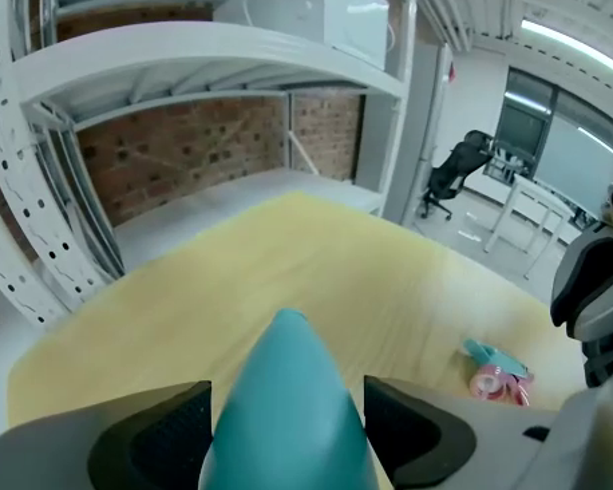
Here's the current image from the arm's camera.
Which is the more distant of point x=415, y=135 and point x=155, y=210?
Point x=415, y=135.
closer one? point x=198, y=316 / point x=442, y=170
Point x=198, y=316.
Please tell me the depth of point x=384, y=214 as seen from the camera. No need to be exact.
1774 millimetres.
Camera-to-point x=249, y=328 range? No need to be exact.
175 millimetres.
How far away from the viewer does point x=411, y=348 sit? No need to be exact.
166 millimetres.
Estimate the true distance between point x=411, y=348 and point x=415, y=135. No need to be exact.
1637 millimetres.
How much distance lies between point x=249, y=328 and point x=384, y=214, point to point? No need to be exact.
1799 millimetres.
